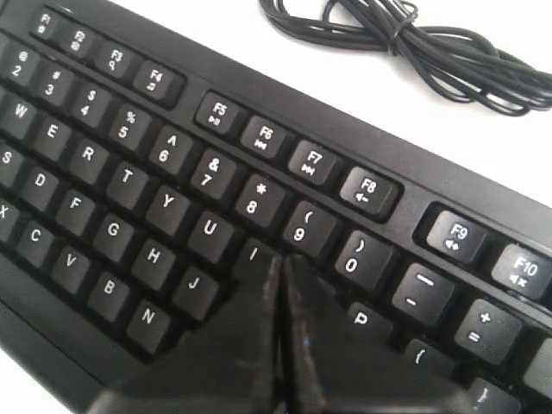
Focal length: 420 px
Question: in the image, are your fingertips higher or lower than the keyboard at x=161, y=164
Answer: In the image, the fingertips appear lower than the keyboard at x=161, y=164.

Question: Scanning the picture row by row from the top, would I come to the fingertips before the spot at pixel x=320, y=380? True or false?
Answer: True.

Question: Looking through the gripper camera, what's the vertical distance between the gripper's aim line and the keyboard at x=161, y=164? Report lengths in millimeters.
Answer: Should be 29 millimetres up.

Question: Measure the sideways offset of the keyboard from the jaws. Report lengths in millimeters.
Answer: Roughly 42 millimetres left for the keyboard.

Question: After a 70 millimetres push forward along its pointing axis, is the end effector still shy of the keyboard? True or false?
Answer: False

